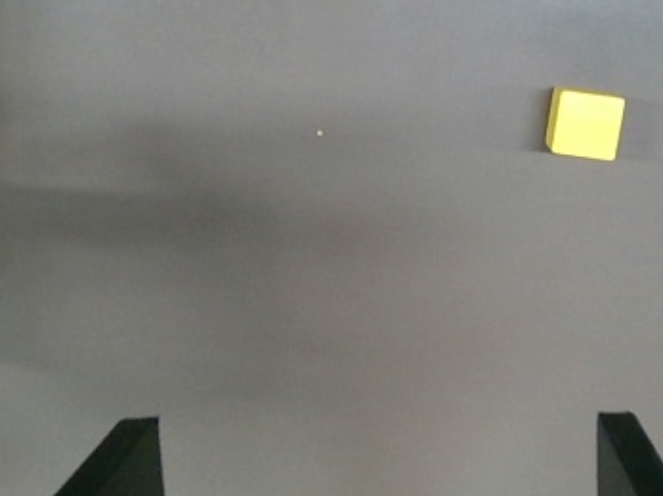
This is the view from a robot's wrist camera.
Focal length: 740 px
Input: What width must the gripper clear to close on the yellow cube, in millimetres? No need to be exact. Reply in plain English.
Output: Probably around 56 millimeters.
